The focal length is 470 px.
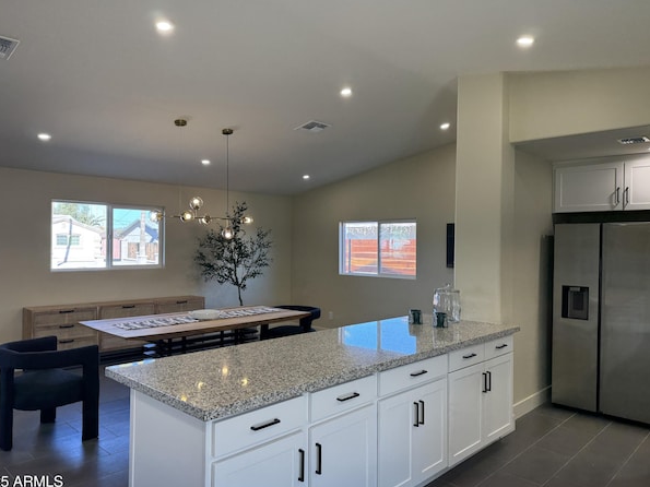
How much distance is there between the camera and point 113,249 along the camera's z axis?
6.31m

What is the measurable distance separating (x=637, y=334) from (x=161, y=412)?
148 inches

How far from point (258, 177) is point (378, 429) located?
16.7ft

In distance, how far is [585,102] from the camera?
3.51m

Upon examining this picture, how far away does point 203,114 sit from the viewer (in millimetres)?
4405

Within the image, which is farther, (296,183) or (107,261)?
(296,183)

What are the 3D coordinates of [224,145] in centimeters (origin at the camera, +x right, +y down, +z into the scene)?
(-115, -112, 537)

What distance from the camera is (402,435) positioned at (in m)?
2.47

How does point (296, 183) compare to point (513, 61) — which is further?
point (296, 183)

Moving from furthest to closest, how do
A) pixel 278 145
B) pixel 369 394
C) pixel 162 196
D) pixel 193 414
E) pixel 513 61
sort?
pixel 162 196 → pixel 278 145 → pixel 513 61 → pixel 369 394 → pixel 193 414

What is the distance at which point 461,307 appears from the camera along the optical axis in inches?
151

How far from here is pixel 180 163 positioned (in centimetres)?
588

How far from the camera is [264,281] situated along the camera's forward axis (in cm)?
797

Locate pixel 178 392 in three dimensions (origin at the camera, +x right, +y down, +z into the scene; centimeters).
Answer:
(-56, 57, 180)

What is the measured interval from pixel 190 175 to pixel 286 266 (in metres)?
2.59

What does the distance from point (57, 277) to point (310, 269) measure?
12.5ft

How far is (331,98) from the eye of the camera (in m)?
4.29

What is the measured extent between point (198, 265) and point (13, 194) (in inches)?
99.8

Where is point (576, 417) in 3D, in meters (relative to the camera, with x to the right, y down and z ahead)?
(2.18, 1.51, 4.07)

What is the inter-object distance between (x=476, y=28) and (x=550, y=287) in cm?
272

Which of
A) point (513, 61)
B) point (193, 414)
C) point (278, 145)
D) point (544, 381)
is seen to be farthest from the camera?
point (278, 145)

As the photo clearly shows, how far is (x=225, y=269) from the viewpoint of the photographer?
7197mm

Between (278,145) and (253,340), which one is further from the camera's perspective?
(253,340)
